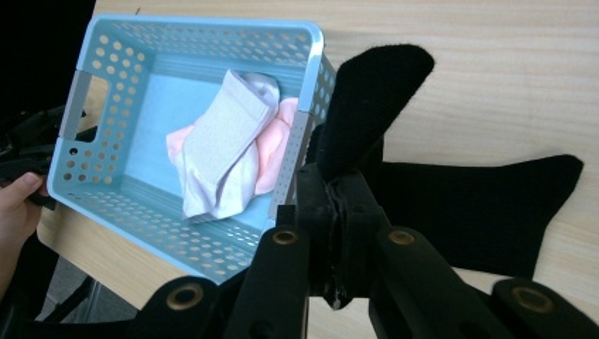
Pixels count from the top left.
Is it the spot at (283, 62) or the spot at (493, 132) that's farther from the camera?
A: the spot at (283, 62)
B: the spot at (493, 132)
A
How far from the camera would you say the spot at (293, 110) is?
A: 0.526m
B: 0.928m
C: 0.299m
C
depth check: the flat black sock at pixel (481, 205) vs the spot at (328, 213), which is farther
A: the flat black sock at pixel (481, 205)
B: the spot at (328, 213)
A
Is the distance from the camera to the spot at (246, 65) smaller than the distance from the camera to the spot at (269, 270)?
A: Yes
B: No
B
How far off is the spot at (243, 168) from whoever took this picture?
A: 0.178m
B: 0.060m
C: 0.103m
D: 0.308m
D
